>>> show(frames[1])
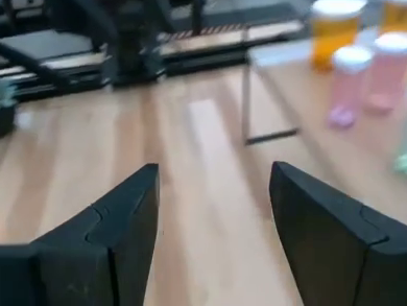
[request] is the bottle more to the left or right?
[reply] right
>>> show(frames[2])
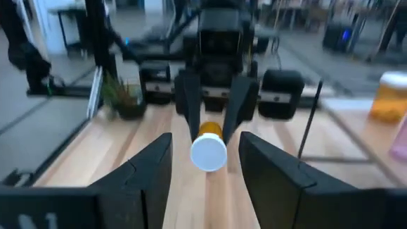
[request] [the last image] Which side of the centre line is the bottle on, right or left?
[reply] right
